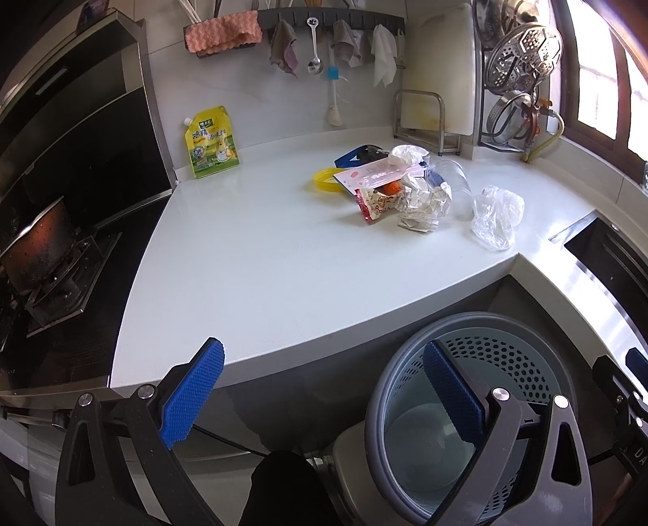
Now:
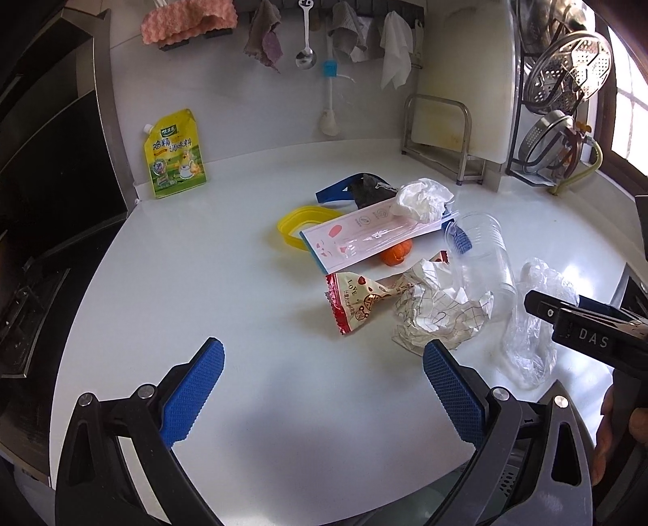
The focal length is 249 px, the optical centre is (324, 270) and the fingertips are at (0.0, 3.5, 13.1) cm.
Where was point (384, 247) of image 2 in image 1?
[386, 181]
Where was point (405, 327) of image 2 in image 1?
[403, 211]
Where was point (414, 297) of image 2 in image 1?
[406, 193]
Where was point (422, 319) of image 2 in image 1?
[412, 205]
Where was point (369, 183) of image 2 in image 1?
[372, 150]
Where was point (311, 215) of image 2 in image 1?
[333, 173]
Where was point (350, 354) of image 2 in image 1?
[373, 232]
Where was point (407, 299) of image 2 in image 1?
[402, 196]
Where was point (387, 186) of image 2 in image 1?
[384, 151]
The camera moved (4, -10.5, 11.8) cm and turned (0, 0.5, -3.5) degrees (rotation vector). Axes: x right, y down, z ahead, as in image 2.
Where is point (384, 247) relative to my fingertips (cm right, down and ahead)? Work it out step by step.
Match in image 1: (386, 181)
Lens distortion: too large to triangulate
Estimated depth ≈ 23.1 cm
Right of the camera ≈ 5.8 cm
Down from the camera ≈ -2.2 cm
From the fingertips = (right, down, depth) − fingertips = (5.8, -2.2, 23.1) − (0.0, 3.5, 13.1) = (5.8, -5.7, 10.0) cm
Between the fingers? no
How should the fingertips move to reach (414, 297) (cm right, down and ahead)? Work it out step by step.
Match in image 1: (406, 193)
Lens distortion: too large to triangulate
Estimated depth ≈ 15.7 cm
Right of the camera ≈ 6.0 cm
Down from the camera ≈ 1.8 cm
From the fingertips = (right, down, depth) − fingertips = (6.0, 1.8, 15.7) − (0.0, 3.5, 13.1) = (6.0, -1.7, 2.6) cm
Between the fingers? no
